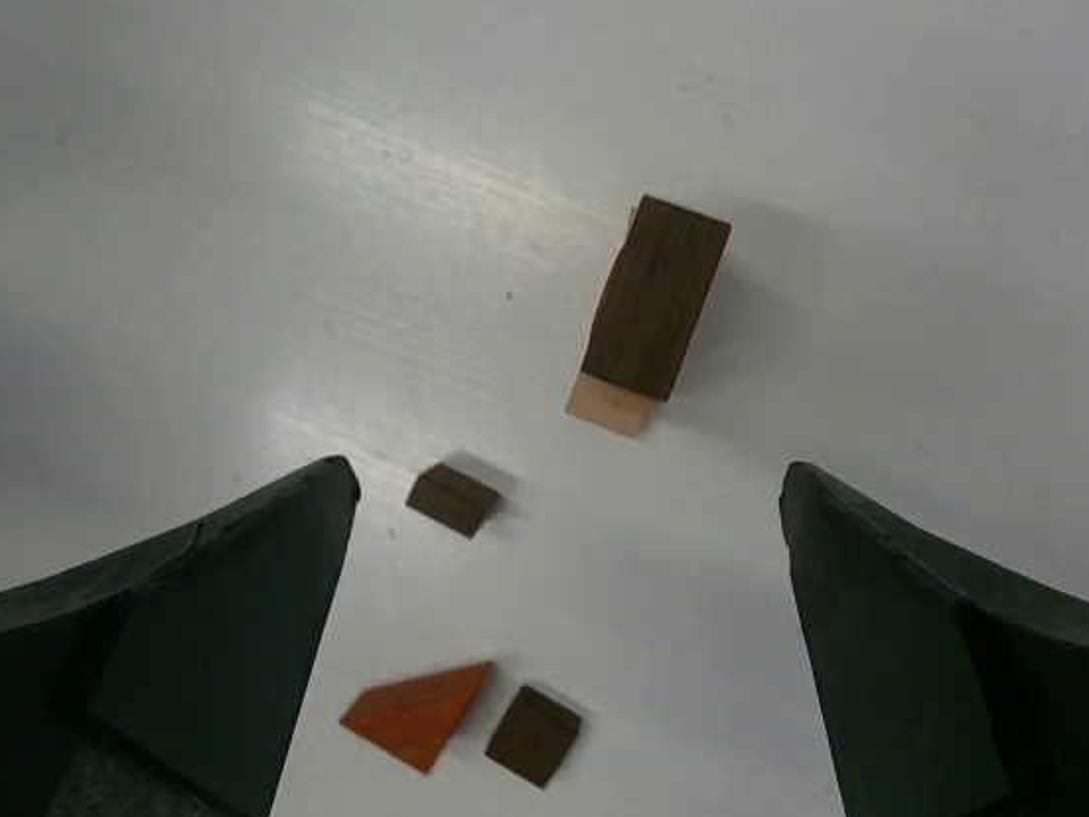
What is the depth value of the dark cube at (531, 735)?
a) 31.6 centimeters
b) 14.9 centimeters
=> a)
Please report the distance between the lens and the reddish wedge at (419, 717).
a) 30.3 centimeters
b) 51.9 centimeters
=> a)
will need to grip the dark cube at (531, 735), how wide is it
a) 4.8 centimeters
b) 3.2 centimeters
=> b)
